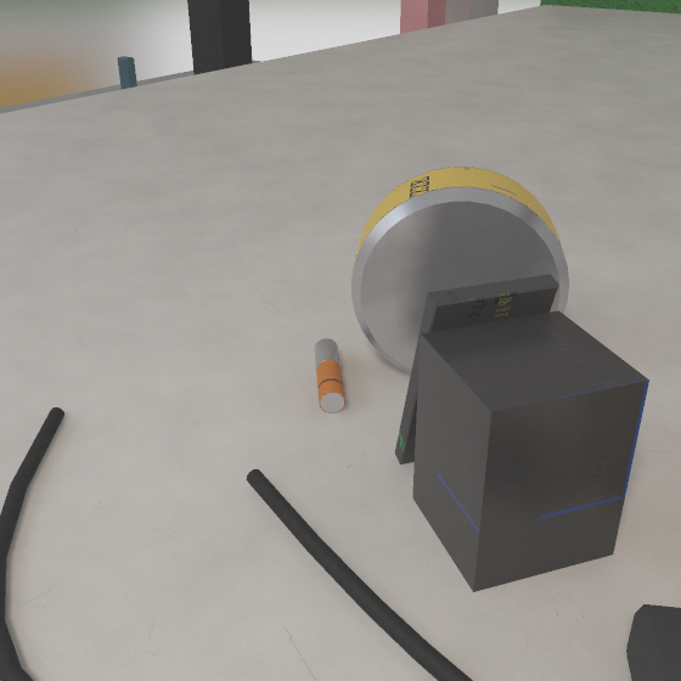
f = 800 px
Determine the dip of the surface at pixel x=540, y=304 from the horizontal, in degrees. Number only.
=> 74
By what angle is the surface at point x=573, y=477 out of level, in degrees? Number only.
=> 90
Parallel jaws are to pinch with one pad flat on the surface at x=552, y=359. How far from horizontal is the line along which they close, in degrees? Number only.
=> 90
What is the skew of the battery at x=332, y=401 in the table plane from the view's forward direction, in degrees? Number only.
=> 4
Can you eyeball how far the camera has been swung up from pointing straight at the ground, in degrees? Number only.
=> 62
